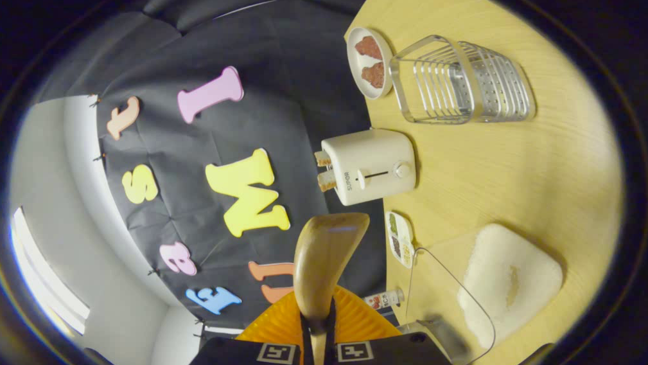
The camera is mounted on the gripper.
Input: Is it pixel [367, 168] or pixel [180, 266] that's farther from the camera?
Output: pixel [180, 266]
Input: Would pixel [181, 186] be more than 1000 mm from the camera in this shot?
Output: no
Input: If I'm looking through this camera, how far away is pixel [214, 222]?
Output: roughly 808 mm
